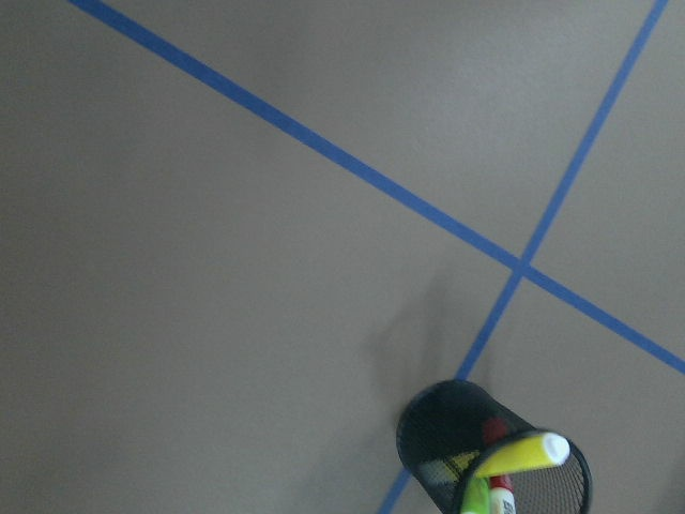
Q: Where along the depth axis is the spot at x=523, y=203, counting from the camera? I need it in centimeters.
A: 36.9 cm
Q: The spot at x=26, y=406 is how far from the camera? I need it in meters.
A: 0.298 m
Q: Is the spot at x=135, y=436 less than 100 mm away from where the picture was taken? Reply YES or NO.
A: NO
